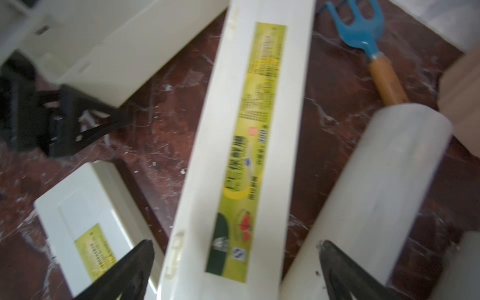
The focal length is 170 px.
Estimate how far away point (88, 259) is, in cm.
17.9
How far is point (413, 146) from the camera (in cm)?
17.5
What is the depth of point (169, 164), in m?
0.232
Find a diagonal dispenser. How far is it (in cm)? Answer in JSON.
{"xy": [249, 145], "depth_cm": 14.1}
